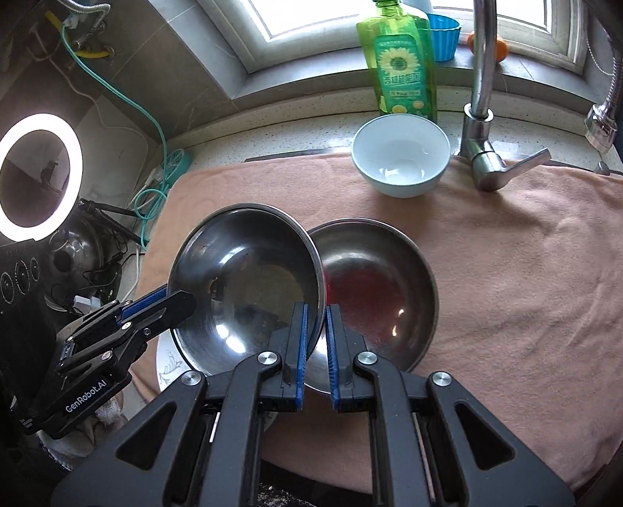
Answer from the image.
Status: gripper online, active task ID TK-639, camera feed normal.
Out of the point at <315, 55> and the pink towel near <509, 275>, which one is the farther away? Answer: The point at <315, 55>.
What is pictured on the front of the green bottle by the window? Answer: A white daisy-like flower
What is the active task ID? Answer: TK-639
the depth at the ceramic bowl near <400, 159>? Give it in inches. Answer: 10.4 in.
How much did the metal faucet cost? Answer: I can't tell the faucet's price from the photo.
How long would a straight line from the point at <315, 55> to the red-sided steel bowl near <247, 283> be? Give it in inches. Answer: 19.1 in.
What distance separates the ceramic bowl near <400, 159> from the pink towel near <509, 275>? Give it in inches. Answer: 7.2 in.
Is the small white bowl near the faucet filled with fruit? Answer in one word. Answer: No
